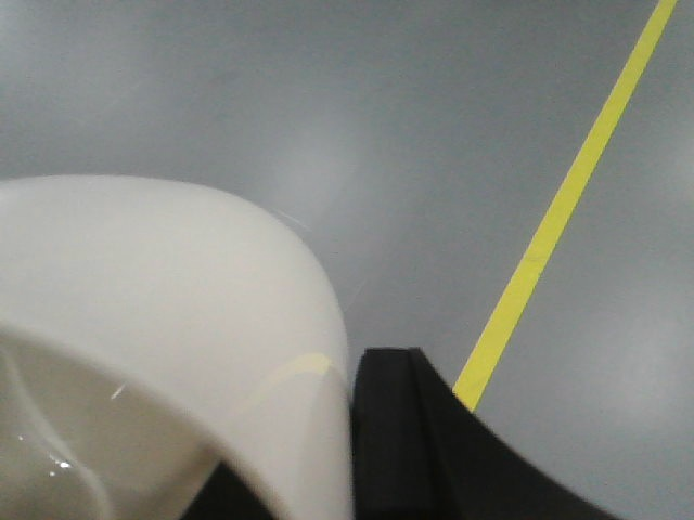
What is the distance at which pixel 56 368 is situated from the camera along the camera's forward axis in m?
0.146

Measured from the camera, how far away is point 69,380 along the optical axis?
14.5cm

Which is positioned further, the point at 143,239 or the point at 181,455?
the point at 181,455

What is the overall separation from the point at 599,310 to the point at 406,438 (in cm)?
108.8

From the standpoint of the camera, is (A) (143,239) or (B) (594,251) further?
(B) (594,251)

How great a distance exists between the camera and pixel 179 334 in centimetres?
8.1

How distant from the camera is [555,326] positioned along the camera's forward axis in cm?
103.2

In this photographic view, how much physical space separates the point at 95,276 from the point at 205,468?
8.5 cm

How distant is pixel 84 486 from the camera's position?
145mm

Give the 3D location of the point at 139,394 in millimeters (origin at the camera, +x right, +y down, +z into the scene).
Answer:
(-57, 41, 148)

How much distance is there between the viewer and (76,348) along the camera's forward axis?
76 mm

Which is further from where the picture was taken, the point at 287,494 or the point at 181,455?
the point at 181,455

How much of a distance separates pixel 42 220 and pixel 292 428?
5.2 cm

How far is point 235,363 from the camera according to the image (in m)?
0.085

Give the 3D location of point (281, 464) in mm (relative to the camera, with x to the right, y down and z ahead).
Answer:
(-9, 30, 74)

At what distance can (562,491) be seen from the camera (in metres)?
0.068

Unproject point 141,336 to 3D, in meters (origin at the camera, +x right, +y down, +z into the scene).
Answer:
(-0.030, 0.013, 0.079)

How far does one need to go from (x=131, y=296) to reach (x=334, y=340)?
0.047m

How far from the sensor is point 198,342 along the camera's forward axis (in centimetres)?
8.2

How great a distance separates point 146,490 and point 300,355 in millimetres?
79

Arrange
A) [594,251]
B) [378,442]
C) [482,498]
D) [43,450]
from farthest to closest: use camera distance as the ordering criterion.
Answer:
1. [594,251]
2. [43,450]
3. [378,442]
4. [482,498]

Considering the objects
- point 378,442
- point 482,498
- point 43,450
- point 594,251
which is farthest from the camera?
point 594,251

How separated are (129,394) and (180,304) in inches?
3.10
